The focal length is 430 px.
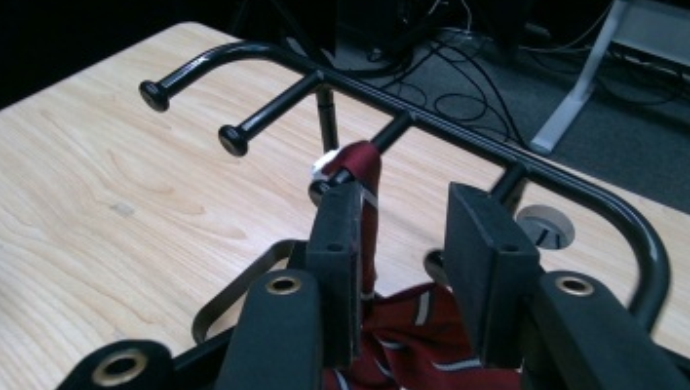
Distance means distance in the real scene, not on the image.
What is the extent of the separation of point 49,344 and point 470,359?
0.284 m

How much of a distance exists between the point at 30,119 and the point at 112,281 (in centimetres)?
25.6

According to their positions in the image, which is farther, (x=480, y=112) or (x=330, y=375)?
(x=480, y=112)

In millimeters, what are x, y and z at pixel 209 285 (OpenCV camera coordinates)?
(-103, 69, 328)

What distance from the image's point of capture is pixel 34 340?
0.304 meters

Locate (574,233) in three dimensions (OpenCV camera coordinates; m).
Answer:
(0.196, 0.032, 0.349)

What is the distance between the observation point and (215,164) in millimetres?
417

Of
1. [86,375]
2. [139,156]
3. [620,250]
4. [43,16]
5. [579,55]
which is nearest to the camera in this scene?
[86,375]

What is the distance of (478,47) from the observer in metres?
1.768

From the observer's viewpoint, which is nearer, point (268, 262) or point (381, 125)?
point (268, 262)

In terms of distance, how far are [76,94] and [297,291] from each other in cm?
53.9

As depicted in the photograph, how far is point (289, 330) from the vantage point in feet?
0.200

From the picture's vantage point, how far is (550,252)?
33.7 cm

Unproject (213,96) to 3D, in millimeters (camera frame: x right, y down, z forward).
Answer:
(-148, -111, 491)

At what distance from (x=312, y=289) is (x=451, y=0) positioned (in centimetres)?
189.3

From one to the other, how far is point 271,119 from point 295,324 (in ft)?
0.375

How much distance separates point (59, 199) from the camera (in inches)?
15.51

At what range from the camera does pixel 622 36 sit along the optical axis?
1.303m

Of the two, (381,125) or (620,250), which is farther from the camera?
(381,125)

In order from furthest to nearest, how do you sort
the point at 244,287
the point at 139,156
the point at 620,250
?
the point at 139,156 > the point at 620,250 > the point at 244,287

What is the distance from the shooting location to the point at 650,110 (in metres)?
1.464

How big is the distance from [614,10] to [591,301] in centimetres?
154.1

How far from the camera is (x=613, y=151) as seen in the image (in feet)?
4.371
